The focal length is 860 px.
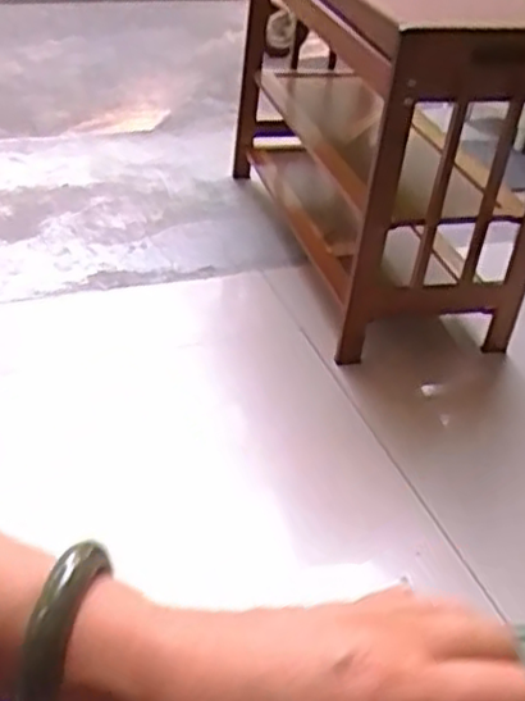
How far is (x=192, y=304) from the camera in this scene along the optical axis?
1497mm

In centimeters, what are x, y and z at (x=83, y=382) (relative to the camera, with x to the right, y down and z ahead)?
(-31.6, 5.6, 150.2)

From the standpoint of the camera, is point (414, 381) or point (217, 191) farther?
point (217, 191)

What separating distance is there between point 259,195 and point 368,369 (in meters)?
0.518

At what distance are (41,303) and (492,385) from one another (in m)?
0.760

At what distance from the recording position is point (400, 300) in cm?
132.5

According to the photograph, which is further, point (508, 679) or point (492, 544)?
point (492, 544)

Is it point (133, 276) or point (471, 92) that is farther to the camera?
point (133, 276)

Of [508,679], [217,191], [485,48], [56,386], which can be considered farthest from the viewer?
[217,191]

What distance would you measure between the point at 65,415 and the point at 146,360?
17.7 cm

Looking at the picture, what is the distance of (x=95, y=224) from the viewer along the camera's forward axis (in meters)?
1.619

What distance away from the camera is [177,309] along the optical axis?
4.903 ft

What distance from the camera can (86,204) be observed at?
169.9 cm

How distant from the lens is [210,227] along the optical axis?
1.671 meters

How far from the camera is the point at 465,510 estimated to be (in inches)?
60.22

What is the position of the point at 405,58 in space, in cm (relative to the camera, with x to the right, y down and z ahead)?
(17.6, -36.2, 106.9)

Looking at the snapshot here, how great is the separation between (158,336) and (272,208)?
35.6 centimetres

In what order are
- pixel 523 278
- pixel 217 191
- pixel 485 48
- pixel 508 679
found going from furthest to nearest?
pixel 217 191 → pixel 523 278 → pixel 485 48 → pixel 508 679

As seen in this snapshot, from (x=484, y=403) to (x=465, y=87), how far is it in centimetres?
56.7

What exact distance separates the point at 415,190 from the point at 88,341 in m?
0.619

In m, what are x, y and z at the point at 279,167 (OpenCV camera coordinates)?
(0.037, -0.400, 1.869)

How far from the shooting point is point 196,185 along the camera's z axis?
1.816m

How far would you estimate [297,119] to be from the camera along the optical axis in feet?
6.130
